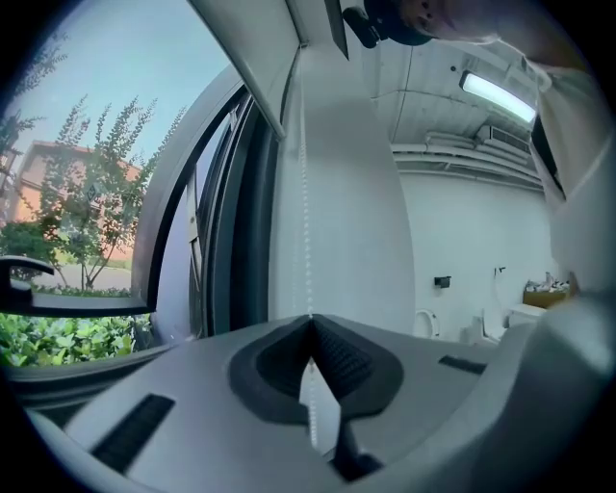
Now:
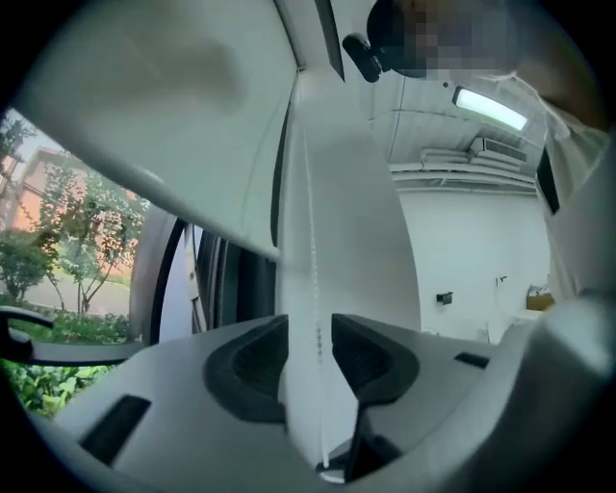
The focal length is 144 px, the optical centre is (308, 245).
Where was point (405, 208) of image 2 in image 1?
[406, 188]
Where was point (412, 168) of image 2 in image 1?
[416, 150]
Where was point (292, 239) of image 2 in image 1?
[288, 186]
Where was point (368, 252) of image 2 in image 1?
[359, 195]
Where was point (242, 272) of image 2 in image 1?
[239, 212]
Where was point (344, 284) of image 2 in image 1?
[335, 224]
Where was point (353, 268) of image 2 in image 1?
[345, 209]
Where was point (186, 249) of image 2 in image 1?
[188, 197]
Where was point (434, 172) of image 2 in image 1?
[439, 156]
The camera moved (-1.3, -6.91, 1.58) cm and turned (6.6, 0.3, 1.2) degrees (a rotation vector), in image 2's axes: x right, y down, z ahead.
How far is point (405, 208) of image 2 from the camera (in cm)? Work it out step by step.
Same point in image 1: (406, 188)
Lens distortion: too large to triangulate
Estimated depth ≈ 174.3 cm
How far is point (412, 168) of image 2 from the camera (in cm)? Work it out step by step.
Same point in image 1: (416, 150)
Lens distortion: too large to triangulate
Estimated depth ≈ 142.2 cm
